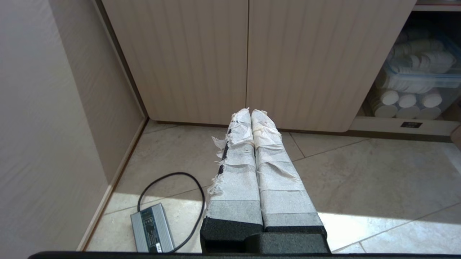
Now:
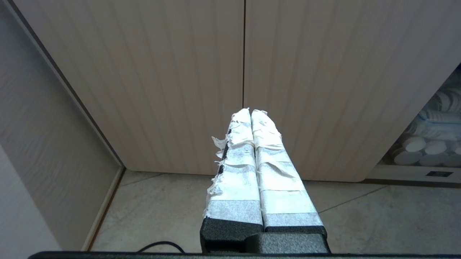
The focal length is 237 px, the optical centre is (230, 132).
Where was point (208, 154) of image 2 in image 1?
[218, 103]
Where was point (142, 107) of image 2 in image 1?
[168, 55]
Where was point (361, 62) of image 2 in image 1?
[336, 13]
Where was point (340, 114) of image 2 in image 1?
[323, 61]
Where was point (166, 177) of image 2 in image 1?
[182, 128]
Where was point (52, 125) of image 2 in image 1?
[99, 66]
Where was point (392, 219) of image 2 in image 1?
[371, 162]
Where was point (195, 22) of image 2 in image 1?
out of view
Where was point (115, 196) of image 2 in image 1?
[140, 140]
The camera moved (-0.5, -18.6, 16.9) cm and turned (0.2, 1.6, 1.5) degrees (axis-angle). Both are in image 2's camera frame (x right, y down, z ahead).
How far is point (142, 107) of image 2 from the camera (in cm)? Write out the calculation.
Match in image 1: (168, 55)
Lens distortion: small
Without the rotation = (168, 55) rotated by (-0.2, -1.6, -1.5) degrees = (159, 57)
Shift in y = 57 − 107 = -50 px
Pixels from centre = 57 − 132 = -75 px
Depth = (focal length × move down − pixels from centre × move ahead) / shift = (237 × (-18.6) − (-75) × 16.9) / (-50) = (-4408.2 − (-1267.5)) / (-50) = -3140.7 / (-50) = 62.8 cm
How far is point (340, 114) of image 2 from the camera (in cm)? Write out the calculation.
Match in image 1: (323, 61)
Lens distortion: small
Without the rotation = (323, 61) rotated by (-0.2, -1.6, -1.5) degrees = (314, 60)
Shift in y = 60 − 114 = -54 px
Pixels from centre = 60 − 132 = -72 px
Depth = (focal length × move down − pixels from centre × move ahead) / shift = (237 × (-18.6) − (-72) × 16.9) / (-54) = (-4408.2 − (-1216.8)) / (-54) = -3191.4 / (-54) = 59.1 cm
